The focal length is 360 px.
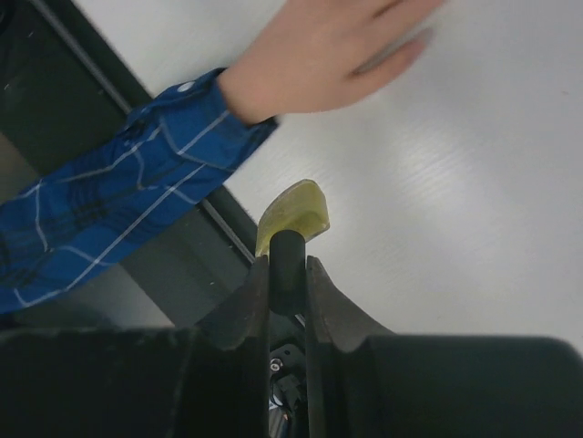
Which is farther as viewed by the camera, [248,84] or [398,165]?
[398,165]

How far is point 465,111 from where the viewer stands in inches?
10.49

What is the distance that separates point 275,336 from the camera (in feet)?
1.272

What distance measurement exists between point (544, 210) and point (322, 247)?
7.25 inches

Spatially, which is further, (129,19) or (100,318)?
(100,318)

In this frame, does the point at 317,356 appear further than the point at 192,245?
No

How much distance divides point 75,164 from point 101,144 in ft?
0.101

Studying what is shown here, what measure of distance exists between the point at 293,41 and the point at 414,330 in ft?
0.913

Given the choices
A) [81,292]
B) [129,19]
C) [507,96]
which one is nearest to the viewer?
[507,96]

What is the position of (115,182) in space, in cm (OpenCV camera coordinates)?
(-15.5, -3.5, 30.9)

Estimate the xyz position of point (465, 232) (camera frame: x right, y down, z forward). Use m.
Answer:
(0.147, 0.007, 0.299)

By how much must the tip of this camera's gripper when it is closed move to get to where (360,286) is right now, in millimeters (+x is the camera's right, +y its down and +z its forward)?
(67, 43, 193)

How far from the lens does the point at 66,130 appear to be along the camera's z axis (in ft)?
1.152

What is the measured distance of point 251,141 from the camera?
293 mm

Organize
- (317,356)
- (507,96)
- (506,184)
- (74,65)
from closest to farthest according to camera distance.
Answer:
1. (317,356)
2. (507,96)
3. (506,184)
4. (74,65)

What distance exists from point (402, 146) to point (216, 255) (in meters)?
0.208

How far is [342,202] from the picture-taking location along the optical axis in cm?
31.5

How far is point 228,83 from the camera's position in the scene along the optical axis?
25.9cm

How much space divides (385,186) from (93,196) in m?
0.256

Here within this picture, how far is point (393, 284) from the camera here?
333mm

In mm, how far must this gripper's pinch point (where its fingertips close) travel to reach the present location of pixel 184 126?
168

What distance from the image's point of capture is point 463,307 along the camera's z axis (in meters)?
0.325

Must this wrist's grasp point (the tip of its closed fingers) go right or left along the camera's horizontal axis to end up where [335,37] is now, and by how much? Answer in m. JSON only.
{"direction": "right", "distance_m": 0.030}

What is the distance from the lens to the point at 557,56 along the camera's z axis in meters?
0.241

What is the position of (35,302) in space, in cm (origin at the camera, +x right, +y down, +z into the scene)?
(-29.8, 9.1, 40.7)

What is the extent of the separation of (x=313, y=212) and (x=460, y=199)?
0.189 metres

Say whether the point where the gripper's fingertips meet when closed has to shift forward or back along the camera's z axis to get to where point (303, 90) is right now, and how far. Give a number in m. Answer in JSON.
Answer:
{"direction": "forward", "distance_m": 0.106}
